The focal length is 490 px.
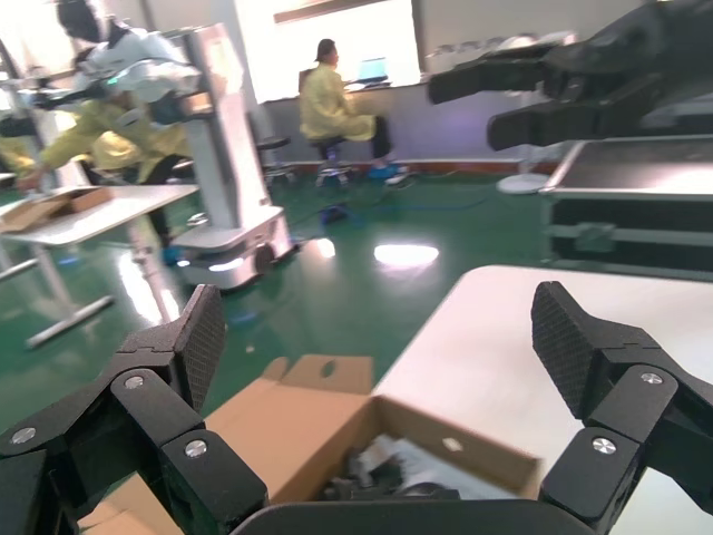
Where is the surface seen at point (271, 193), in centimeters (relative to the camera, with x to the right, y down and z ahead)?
(-75.9, -65.8, 430.9)

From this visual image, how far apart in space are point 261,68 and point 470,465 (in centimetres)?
428.8

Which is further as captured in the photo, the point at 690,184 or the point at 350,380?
the point at 690,184

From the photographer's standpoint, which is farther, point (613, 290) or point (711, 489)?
point (613, 290)

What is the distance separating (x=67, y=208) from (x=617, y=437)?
213.4cm

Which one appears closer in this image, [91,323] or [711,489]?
[711,489]

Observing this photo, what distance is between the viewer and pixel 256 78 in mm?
4212

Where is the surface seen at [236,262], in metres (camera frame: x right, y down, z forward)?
(-0.617, -0.025, 2.485)

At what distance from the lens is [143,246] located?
1.792 m

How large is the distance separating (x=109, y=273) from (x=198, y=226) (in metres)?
0.936

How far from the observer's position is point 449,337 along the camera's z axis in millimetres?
677

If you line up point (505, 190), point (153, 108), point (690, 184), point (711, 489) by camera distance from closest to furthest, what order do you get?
point (711, 489), point (690, 184), point (153, 108), point (505, 190)

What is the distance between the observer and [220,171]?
2.474 metres

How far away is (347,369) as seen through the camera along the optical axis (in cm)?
57.3

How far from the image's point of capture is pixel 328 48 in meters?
3.604

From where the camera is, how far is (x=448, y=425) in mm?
465

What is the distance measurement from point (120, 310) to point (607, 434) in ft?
9.643

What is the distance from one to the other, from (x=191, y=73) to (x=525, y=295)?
1.830m

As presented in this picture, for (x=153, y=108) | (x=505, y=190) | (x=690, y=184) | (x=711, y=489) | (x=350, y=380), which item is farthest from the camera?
(x=505, y=190)

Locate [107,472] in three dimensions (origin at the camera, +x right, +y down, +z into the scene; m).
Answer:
(-0.054, 0.044, 0.102)

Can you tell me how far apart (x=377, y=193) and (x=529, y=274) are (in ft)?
9.961

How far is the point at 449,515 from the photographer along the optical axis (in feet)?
0.231

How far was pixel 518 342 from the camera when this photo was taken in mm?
640
